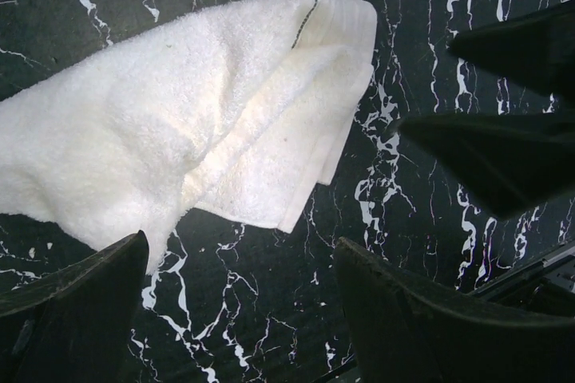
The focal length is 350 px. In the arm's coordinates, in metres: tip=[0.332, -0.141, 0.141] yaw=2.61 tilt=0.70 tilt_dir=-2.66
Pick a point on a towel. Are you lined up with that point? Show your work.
Towel: at (150, 136)
Where the gripper would land if it went straight down: (184, 187)
Error right in the image ≈ -0.021 m
Error up in the image ≈ 0.035 m
Image right, in the arm's axes = (cos(yaw), sin(yaw)) = (cos(2.61), sin(2.61)) = (-0.862, 0.507)
Image up, in the arm's axes = (-sin(yaw), cos(yaw)) = (-0.507, -0.862)
Move = error right × image right + error up × image up = -0.021 × (-0.862, 0.507) + 0.035 × (-0.507, -0.862) = (0.000, -0.041) m
New position = tip + move = (0.332, -0.141) + (0.000, -0.041) = (0.332, -0.182) m
Distance to move = √(0.000² + (-0.041)²) = 0.041 m
Lined up (within 0.02 m)? 0.041 ≥ 0.02, so no
